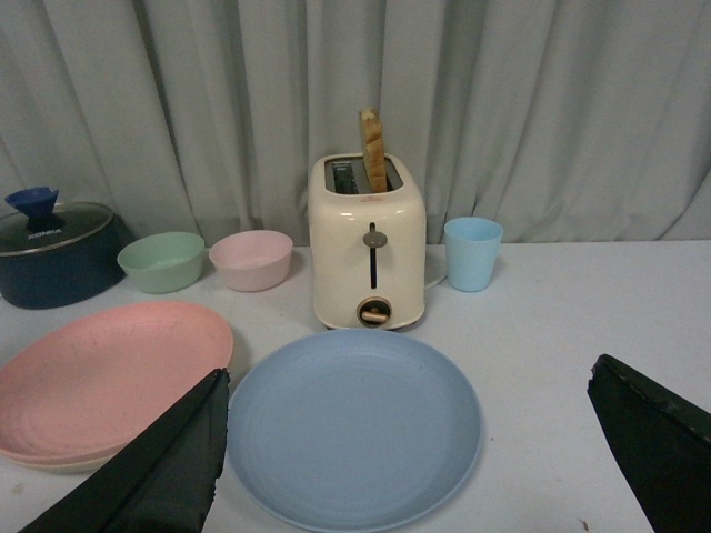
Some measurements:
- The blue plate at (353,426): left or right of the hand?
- Left
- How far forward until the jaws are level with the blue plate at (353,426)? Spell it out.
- Twenty centimetres
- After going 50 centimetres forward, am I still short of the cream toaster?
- Nope
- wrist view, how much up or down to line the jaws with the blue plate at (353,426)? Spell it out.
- Down twenty-six centimetres
